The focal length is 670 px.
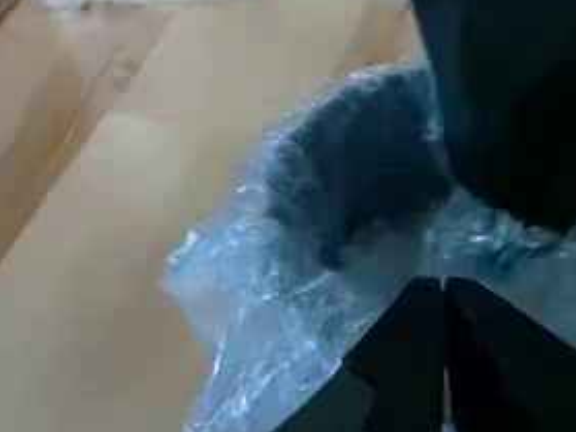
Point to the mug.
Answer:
(368, 166)

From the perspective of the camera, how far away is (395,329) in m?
0.083

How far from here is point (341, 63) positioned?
0.993ft

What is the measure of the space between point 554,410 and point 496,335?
0.061ft

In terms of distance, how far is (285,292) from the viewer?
0.132 m

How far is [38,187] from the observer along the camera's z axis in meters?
0.265

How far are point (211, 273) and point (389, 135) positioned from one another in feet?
0.154

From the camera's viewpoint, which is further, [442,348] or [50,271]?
[50,271]

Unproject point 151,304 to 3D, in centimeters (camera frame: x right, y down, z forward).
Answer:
(-4.4, 2.9, 23.1)

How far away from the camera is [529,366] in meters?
0.071

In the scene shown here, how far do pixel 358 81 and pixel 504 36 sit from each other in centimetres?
4.2

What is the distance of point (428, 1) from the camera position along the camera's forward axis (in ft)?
0.350

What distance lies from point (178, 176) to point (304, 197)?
12.9 cm

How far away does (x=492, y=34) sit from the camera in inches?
4.00

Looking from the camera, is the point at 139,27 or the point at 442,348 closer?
the point at 442,348

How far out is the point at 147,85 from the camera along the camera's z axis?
0.297m

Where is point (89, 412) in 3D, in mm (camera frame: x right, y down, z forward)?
(-57, 58, 209)

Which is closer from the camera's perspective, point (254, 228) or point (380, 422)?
point (380, 422)
